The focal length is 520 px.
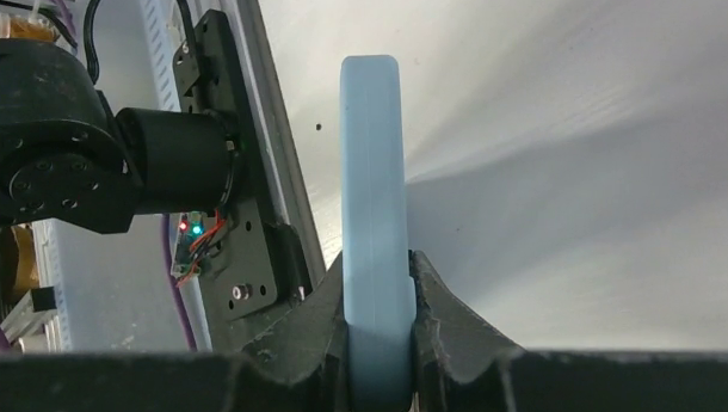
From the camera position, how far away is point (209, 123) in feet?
1.04

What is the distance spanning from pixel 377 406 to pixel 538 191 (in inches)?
4.85

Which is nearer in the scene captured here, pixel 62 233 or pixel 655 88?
pixel 655 88

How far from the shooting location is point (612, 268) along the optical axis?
17.1 cm

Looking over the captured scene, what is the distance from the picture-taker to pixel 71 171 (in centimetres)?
24.3

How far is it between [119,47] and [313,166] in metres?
0.30

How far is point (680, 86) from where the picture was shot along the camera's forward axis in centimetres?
15.4

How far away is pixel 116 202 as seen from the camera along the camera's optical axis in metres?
0.27

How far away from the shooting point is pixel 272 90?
0.32 meters

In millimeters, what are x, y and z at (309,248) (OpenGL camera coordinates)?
(-30, -24, -295)

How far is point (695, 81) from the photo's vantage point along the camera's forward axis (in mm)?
151

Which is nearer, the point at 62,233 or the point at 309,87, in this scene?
the point at 309,87

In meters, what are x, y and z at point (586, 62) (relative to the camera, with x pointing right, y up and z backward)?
(0.078, 0.050, -0.175)

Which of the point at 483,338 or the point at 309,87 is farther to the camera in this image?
the point at 309,87

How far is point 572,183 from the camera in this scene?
7.11 inches

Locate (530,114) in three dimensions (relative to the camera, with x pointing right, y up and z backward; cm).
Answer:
(6.3, 3.5, -19.1)

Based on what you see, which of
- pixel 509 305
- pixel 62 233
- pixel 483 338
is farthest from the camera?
pixel 62 233

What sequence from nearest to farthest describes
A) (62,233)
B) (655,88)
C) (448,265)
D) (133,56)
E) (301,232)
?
1. (655,88)
2. (448,265)
3. (301,232)
4. (133,56)
5. (62,233)

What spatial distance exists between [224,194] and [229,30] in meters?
0.11

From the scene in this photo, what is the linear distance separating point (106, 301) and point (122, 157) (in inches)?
12.99

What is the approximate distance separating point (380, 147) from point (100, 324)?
54.6cm

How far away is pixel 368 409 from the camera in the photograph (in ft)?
0.30

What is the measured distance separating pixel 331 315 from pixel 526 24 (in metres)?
0.15
